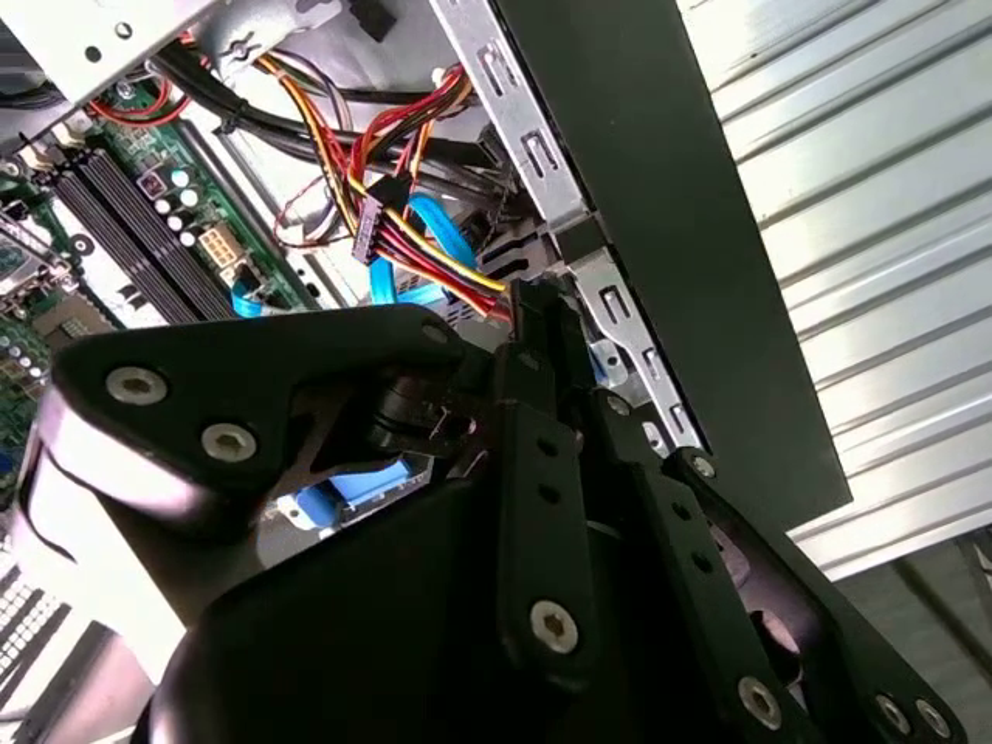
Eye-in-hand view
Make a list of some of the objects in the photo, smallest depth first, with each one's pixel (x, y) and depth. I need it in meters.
1. black cable bundle: [289, 137], 0.258 m
2. black cable bundle: [44, 96], 0.273 m

